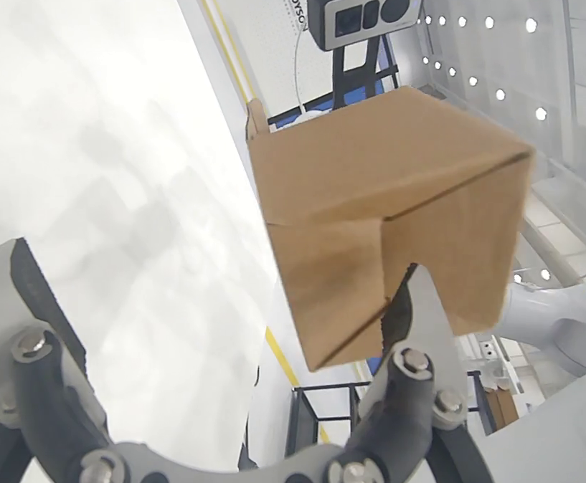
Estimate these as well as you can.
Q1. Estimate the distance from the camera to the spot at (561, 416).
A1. around 0.423 metres

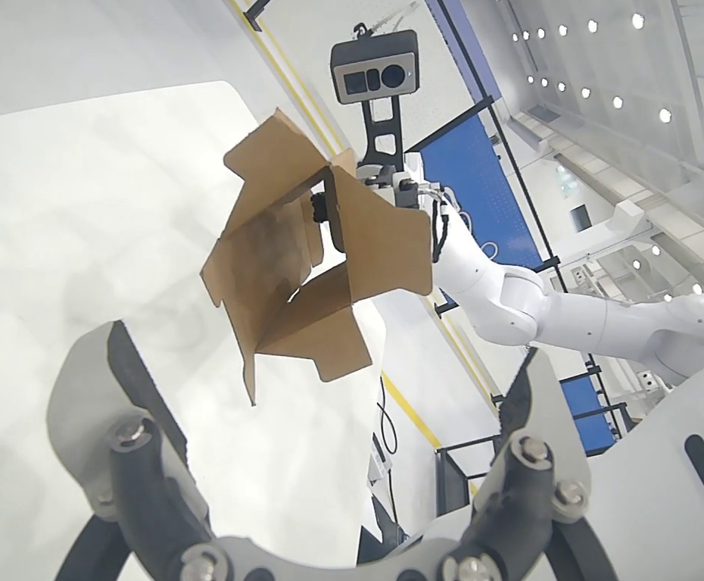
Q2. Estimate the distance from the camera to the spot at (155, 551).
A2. around 0.055 metres

